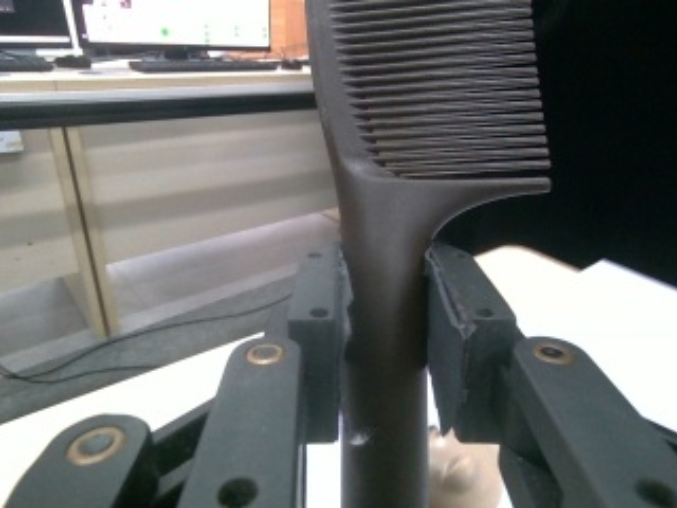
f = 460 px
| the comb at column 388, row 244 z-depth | 9 cm. |
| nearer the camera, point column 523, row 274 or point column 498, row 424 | Point column 498, row 424. |
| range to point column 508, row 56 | 10 cm. |
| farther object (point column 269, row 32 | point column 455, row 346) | Point column 269, row 32. |
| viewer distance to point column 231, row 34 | 151 cm. |
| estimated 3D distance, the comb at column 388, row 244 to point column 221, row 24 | 162 cm. |
